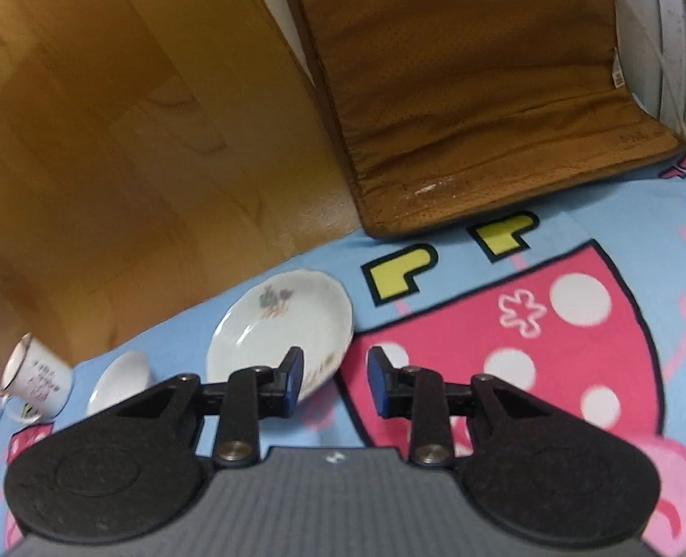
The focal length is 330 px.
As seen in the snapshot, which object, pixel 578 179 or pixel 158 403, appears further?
pixel 578 179

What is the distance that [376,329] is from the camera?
21.9 centimetres

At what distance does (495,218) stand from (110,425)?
0.260m

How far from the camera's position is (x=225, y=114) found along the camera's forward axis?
0.254 metres

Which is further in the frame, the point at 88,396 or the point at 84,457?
the point at 88,396

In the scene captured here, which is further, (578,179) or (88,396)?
(88,396)

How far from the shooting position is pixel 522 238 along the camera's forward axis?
216 mm

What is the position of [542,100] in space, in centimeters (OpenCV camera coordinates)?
(20.3, -17.8, 26.0)

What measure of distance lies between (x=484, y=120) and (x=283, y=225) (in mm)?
222

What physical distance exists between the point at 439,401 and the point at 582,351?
13.2 centimetres

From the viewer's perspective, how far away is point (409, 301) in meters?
0.223

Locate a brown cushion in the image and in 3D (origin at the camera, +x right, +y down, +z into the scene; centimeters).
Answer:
[476,99], at (12.5, -16.4, 26.0)

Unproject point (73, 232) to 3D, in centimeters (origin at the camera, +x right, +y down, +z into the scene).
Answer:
(-30.4, -5.2, 28.6)

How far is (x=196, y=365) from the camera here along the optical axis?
0.851 ft

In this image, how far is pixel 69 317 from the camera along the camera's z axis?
0.350m

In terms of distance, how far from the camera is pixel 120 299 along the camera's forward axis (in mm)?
343

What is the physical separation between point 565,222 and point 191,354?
1.065 feet

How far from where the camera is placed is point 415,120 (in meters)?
0.271
